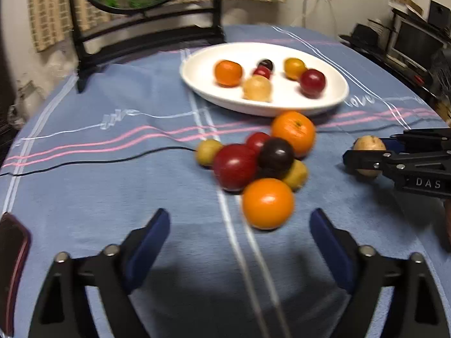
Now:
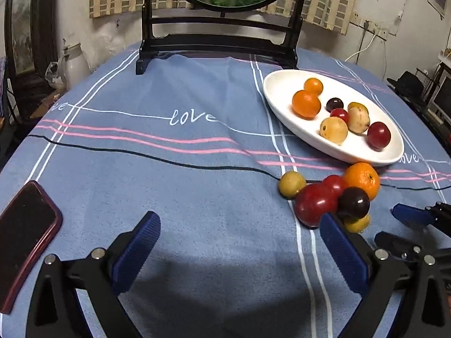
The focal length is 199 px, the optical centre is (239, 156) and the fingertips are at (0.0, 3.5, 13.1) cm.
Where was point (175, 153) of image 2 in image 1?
[106, 152]
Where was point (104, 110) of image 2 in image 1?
[52, 134]
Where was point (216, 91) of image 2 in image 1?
[143, 87]
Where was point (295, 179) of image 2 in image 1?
[208, 146]
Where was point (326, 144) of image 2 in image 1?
[249, 105]
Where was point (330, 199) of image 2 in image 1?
[247, 158]
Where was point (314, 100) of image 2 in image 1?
[234, 67]
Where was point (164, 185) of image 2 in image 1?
[98, 183]
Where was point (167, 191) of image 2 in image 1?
[101, 188]
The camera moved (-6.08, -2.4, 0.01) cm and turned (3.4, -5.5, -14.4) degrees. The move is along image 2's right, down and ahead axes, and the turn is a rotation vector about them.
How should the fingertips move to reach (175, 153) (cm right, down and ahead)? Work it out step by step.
Match in image 1: (106, 152)
Lens distortion: too large to triangulate
Depth by eye ≈ 20.4 cm
Right of the camera ≈ -6.7 cm
Down from the camera ≈ -0.4 cm
Offset = (right, down, depth) − fingertips = (-6.7, -0.4, 20.4) − (0.0, 3.5, 13.1) = (-6.7, -3.9, 7.3) cm
Between the fingers? no
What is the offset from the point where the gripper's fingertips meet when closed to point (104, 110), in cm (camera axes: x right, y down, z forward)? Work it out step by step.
Match in image 1: (52, 134)
Lens distortion: too large to triangulate
Depth by eye ≈ 23.5 cm
Right of the camera ≈ -19.5 cm
Down from the camera ≈ -6.7 cm
Offset = (right, down, depth) − fingertips = (-19.5, -6.7, 23.5) − (0.0, 3.5, 13.1) = (-19.5, -10.2, 10.4) cm
Between the fingers? no
